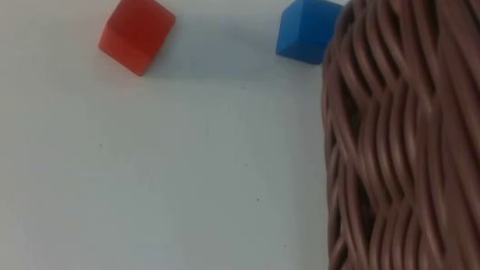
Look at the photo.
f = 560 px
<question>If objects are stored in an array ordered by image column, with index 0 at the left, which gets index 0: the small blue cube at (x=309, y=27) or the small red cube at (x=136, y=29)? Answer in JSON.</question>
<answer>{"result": "the small red cube"}</answer>
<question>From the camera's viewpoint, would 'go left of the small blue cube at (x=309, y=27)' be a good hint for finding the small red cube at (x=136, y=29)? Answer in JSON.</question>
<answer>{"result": "yes"}</answer>
